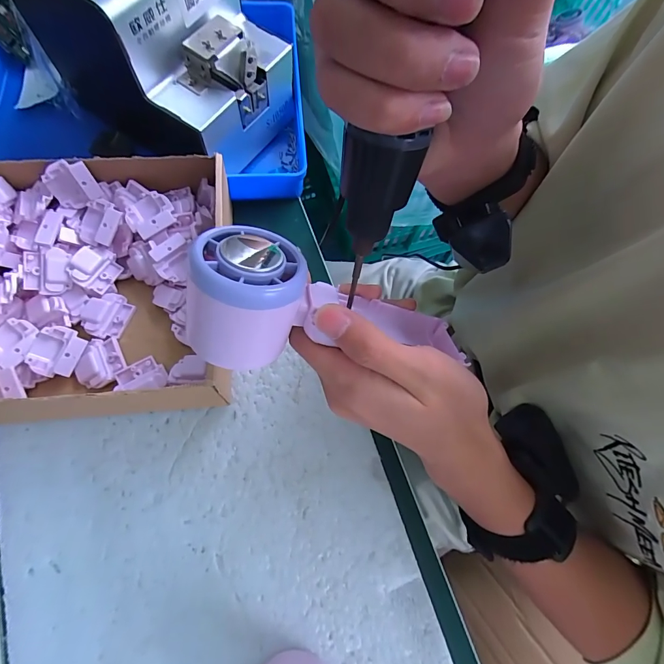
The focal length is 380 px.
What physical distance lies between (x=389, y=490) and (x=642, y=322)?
0.656 feet

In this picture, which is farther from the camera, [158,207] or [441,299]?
[441,299]

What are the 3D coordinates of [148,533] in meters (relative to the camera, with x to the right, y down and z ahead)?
(-0.132, 0.143, 0.281)

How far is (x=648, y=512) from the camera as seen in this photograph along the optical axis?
0.715 ft

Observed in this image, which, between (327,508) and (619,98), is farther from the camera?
(327,508)

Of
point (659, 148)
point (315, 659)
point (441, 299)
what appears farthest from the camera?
point (441, 299)

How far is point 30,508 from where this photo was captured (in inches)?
10.92

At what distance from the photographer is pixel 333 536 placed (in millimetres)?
289

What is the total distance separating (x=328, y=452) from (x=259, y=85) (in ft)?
1.028

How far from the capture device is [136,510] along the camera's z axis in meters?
0.284

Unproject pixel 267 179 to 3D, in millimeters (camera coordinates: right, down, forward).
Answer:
(-59, -140, 341)

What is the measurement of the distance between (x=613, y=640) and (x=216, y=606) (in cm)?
24.8

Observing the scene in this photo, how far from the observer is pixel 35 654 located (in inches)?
10.18

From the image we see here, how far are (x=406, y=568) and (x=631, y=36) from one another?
0.368 meters

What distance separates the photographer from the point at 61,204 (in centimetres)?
31.0

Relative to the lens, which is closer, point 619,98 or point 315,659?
point 619,98

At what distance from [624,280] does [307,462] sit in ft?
0.777

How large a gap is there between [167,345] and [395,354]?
0.694ft

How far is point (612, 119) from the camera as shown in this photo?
0.701 feet

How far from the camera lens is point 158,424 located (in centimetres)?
30.3

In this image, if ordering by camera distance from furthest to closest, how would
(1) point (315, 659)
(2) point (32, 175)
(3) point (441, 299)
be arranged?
(3) point (441, 299)
(2) point (32, 175)
(1) point (315, 659)

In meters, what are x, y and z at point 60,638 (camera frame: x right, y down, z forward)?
(-0.180, 0.202, 0.262)

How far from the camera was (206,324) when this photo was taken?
191 millimetres
